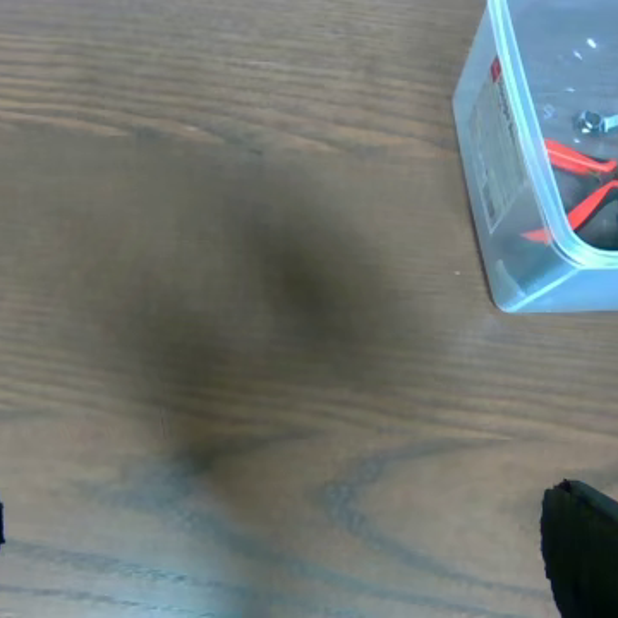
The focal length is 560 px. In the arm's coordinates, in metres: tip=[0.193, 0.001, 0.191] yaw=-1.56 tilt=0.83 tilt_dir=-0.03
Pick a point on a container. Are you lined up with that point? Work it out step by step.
Container: pixel (569, 57)
Spot straight below the gripper: (251, 521)
Gap right in the image ≈ 0.221 m
Gap up in the image ≈ 0.315 m
Image right, in the arm's axes = (cos(yaw), sin(yaw)) = (cos(-1.56), sin(-1.56)) = (0.011, -1.000)
Image up, in the arm's axes = (-sin(yaw), cos(yaw)) = (1.000, 0.011)
Move = gap right × image right + gap up × image up = 0.221 × (0.011, -1.000) + 0.315 × (1.000, 0.011) = (0.317, -0.218) m
Target = tip + move = (0.193, 0.001) + (0.317, -0.218) = (0.510, -0.217) m
Distance to move = √(0.317² + (-0.218)²) = 0.385 m
Lined up (within 0.02 m)? 0.385 ≥ 0.02, so no
